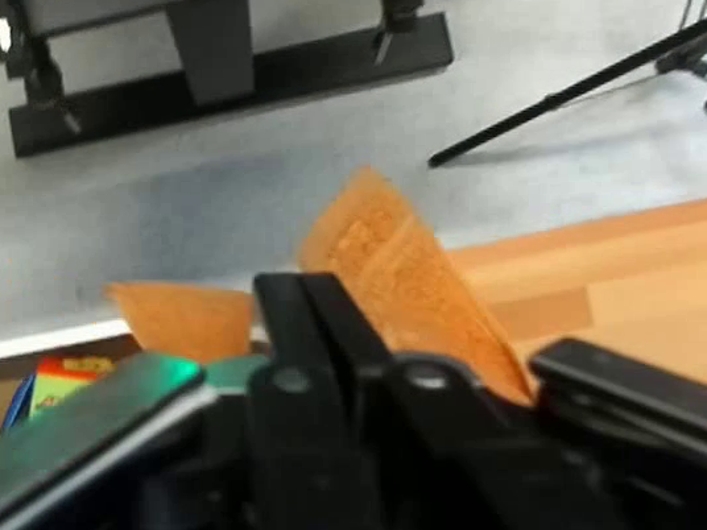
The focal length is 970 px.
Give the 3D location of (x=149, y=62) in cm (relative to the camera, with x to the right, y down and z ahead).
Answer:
(-28.1, -28.2, 131.4)

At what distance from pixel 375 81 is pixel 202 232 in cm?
30.5

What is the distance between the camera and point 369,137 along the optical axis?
1.34m

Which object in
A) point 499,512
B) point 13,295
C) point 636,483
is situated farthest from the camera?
point 13,295

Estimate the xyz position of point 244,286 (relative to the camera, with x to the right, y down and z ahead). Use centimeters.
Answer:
(-14.8, 3.0, 131.3)

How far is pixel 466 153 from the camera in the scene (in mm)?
1355

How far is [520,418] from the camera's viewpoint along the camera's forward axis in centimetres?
13.8

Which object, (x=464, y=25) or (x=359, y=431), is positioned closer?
(x=359, y=431)

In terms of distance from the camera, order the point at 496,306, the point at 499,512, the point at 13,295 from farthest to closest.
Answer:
the point at 13,295 → the point at 496,306 → the point at 499,512

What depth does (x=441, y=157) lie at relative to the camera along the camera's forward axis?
1.34 m

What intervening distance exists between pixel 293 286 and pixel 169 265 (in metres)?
1.17

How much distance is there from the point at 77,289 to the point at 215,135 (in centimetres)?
28.7

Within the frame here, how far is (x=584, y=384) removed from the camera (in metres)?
0.13

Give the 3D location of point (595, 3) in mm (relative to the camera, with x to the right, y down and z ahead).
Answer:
(317, -354, 1391)

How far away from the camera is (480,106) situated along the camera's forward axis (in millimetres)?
1368

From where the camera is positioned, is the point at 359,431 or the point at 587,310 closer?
the point at 359,431

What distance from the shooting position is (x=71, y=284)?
1292 millimetres

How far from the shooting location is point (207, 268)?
131.1 centimetres

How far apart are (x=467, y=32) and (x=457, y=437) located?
130.1cm

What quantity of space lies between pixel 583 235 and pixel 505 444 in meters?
0.68

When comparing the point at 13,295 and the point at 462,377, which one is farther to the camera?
the point at 13,295

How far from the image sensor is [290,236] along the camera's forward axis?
132.4 centimetres

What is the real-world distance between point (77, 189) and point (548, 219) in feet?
2.10
